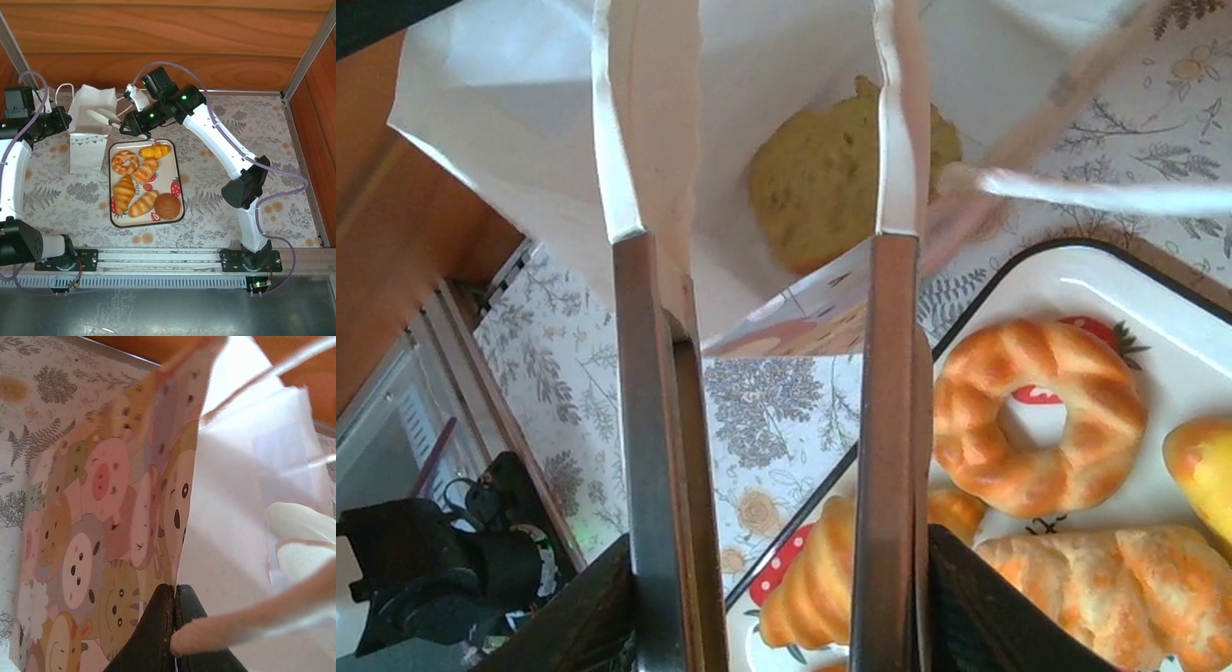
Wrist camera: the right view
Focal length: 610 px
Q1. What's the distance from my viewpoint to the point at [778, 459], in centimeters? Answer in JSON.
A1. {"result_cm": 40.6}

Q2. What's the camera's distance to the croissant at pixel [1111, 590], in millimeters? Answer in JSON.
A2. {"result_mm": 262}

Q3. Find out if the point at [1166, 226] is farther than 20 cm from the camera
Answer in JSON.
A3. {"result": true}

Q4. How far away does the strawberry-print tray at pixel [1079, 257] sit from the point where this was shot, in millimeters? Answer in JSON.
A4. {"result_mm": 334}

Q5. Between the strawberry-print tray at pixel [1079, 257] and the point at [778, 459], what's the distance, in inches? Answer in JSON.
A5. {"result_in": 8.6}

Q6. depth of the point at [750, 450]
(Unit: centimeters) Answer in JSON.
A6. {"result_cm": 41.8}

